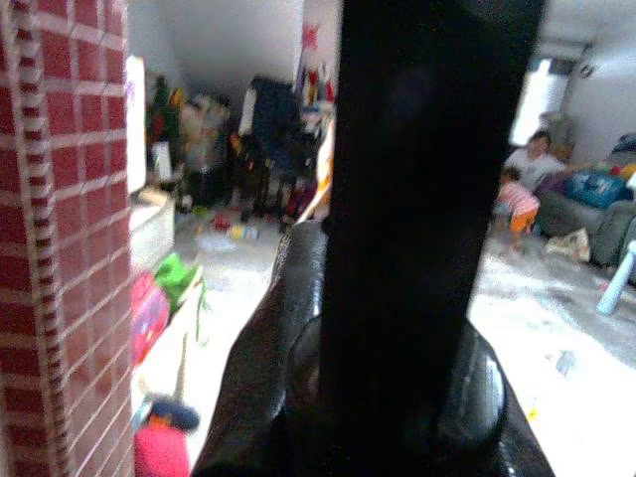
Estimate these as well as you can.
the spot at pixel [103, 264] camera range = 0.501 meters
direct distance the spot at pixel [73, 102]–the spot at pixel [228, 375] = 0.431 meters
d_depth(the spot at pixel [105, 348], the spot at pixel [82, 97]) = 0.116 meters
